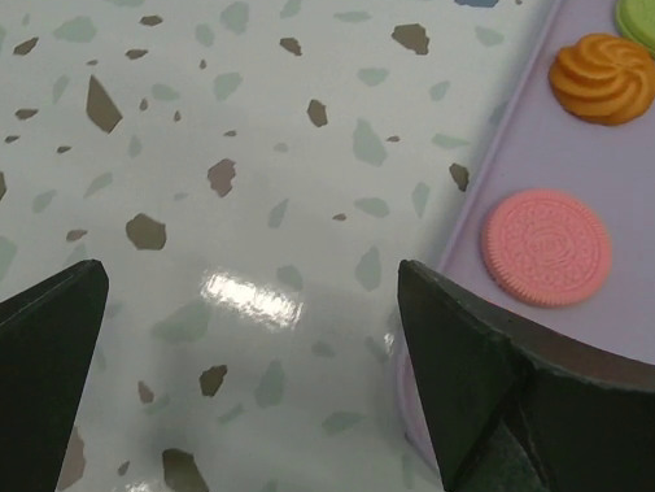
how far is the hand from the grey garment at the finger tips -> can't see any grey garment
How far do the arm's fingertips sit from the orange swirl? -> 16cm
Where in the image do you see the pink round, and how far from the camera (in cm)? -> (546, 247), 18cm
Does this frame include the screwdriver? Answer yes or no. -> no
